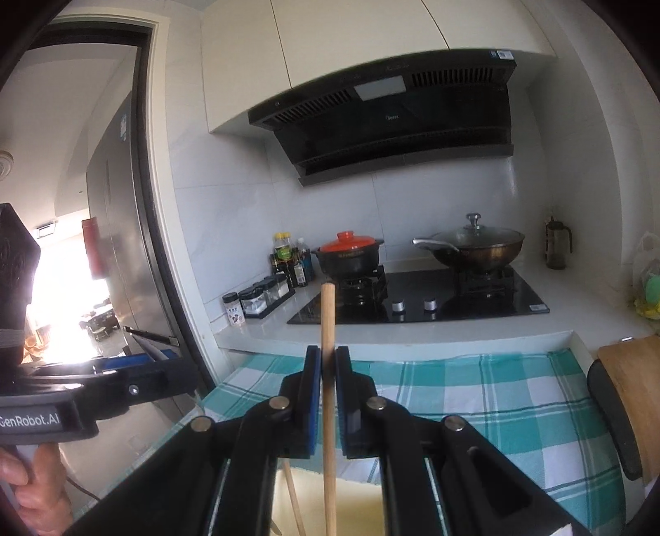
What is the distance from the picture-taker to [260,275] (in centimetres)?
104.8

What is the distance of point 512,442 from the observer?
0.832ft

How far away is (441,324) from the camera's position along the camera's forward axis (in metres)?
0.561

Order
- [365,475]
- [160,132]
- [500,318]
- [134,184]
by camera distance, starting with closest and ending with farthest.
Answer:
[365,475]
[500,318]
[160,132]
[134,184]

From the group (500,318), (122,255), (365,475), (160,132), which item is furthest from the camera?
(122,255)

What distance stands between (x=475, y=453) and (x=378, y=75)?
80.5cm

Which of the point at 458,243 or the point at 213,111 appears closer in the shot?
the point at 458,243

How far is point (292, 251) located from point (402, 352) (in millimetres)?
720

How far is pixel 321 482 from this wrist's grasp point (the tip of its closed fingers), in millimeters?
180

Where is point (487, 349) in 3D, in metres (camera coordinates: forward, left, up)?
(0.453, -0.346, -0.136)

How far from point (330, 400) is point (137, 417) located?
7.405 ft

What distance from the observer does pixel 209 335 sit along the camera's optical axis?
772 mm

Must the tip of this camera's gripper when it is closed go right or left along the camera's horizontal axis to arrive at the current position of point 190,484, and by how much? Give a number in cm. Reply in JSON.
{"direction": "left", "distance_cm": 3.7}

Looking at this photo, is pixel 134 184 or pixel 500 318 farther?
pixel 134 184

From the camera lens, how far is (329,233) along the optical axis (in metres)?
1.133

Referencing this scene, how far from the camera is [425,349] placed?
0.514 m

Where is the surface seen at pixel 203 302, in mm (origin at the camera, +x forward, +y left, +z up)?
(762, 399, -55)

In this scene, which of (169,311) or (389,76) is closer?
(389,76)

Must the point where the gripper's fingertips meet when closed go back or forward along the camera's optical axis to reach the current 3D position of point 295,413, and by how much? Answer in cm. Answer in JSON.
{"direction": "back", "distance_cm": 5.2}

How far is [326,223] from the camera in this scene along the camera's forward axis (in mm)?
1123

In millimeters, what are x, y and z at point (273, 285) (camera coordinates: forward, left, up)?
(952, 199, 1)

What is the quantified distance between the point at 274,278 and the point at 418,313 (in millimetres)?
565

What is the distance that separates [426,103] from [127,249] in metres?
1.265

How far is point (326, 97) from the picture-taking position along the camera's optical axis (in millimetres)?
634

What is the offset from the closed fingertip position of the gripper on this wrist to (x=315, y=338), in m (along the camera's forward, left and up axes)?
(0.517, 0.028, -0.101)

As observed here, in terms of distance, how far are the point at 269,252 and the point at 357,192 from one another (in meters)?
0.469

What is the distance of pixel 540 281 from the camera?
1.980ft
